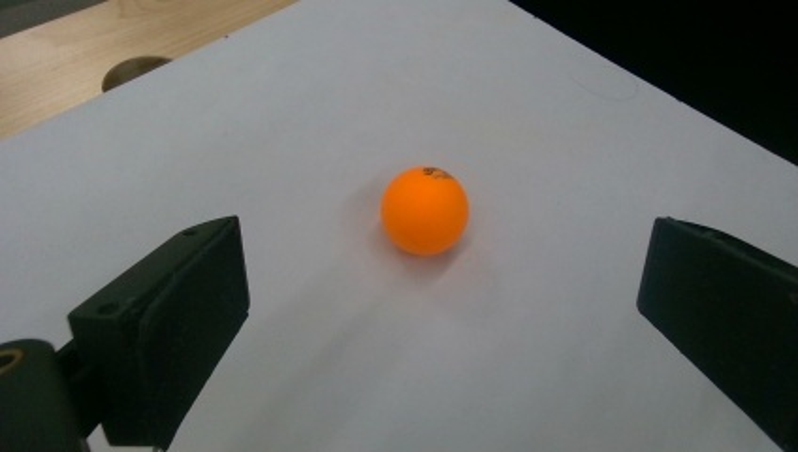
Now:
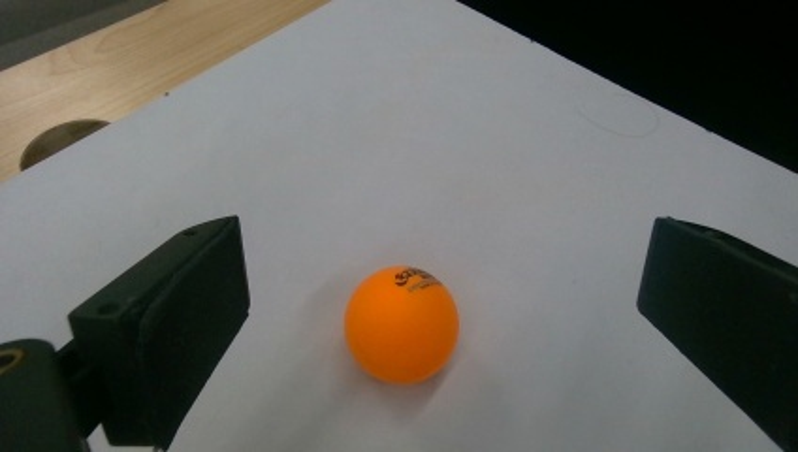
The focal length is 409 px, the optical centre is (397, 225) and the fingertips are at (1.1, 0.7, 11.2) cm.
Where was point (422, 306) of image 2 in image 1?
[442, 190]
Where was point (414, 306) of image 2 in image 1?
[437, 190]
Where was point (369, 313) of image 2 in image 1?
[403, 194]
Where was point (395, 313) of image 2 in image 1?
[422, 195]
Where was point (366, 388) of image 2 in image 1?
[395, 264]
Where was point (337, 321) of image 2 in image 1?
[374, 210]
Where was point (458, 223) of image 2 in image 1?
[466, 152]
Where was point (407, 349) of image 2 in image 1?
[430, 222]
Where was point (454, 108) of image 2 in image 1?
[464, 66]
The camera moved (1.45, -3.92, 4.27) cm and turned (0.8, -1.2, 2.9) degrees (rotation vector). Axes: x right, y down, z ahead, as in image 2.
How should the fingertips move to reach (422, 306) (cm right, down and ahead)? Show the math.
Match in image 1: (442, 190)
Lens distortion: small
Corrected for the turn = (442, 190) rotated by (-0.8, 1.2, -2.9) degrees = (449, 193)
Disparity in y = 193 - 306 = -113 px
Pixels from centre = 193 - 225 = -32 px
Depth = (focal length * move down - pixels from centre * move ahead) / disparity = (409 * (-3.92) - (-32) * 4.27) / (-113) = (-1603.28 - (-136.64)) / (-113) = -1466.64 / (-113) = 13.0 cm
Right of the camera = (x - centre x) * depth / focal length = (422 - 397) * 13.0 / 409 = 0.8 cm
Down from the camera = (y - centre y) * depth / focal length = (306 - 225) * 13.0 / 409 = 2.6 cm
From the fingertips = (right, down, depth) - fingertips = (0.8, 2.6, 13.0) - (1.1, 0.7, 11.2) = (-0.3, 1.9, 1.8) cm
Between the fingers? no
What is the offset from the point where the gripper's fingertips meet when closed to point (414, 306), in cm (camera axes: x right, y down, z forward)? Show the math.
Match in image 1: (437, 190)
Lens distortion: small
Corrected for the turn = (437, 190) rotated by (-0.8, 1.2, -2.9) degrees = (444, 193)
Disparity in y = 193 - 306 = -113 px
Pixels from centre = 193 - 225 = -32 px
Depth = (focal length * move down - pixels from centre * move ahead) / disparity = (409 * (-3.92) - (-32) * 4.27) / (-113) = (-1603.28 - (-136.64)) / (-113) = -1466.64 / (-113) = 13.0 cm
Right of the camera = (x - centre x) * depth / focal length = (414 - 397) * 13.0 / 409 = 0.5 cm
Down from the camera = (y - centre y) * depth / focal length = (306 - 225) * 13.0 / 409 = 2.6 cm
From the fingertips = (right, down, depth) - fingertips = (0.5, 2.6, 13.0) - (1.1, 0.7, 11.2) = (-0.6, 1.9, 1.8) cm
Between the fingers? no
